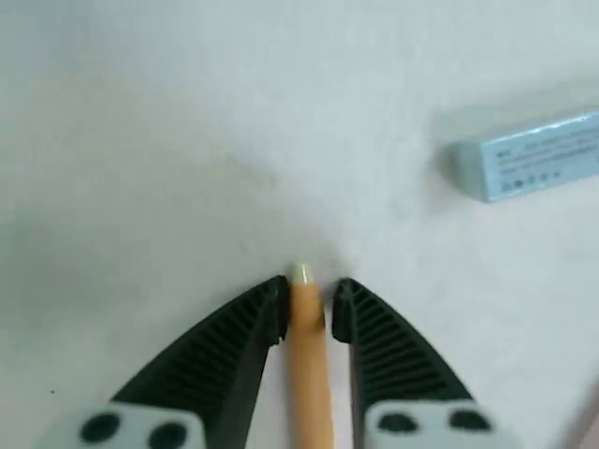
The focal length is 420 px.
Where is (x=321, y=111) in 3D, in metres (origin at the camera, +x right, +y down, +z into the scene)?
(0.004, -0.033, 0.122)

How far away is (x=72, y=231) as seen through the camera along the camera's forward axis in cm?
12.8

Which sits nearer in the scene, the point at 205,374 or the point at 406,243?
the point at 205,374

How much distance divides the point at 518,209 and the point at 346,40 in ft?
0.236

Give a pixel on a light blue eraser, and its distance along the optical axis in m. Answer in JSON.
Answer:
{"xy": [533, 154], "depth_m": 0.112}

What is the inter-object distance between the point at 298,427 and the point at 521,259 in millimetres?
91

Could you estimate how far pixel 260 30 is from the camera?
0.385ft

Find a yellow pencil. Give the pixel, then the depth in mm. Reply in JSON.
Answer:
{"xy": [309, 375], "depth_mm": 136}

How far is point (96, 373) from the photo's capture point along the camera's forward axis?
0.137 metres

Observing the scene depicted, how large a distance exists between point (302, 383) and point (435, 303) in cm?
5.0

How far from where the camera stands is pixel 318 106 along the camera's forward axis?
12.2 centimetres

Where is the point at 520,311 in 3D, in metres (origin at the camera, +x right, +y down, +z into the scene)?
(0.068, 0.028, 0.137)

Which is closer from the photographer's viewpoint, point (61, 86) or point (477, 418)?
point (477, 418)

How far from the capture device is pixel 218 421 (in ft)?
0.265

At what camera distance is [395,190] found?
0.128 meters

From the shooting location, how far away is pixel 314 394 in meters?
0.137

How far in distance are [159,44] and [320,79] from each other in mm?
46

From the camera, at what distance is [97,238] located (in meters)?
0.128
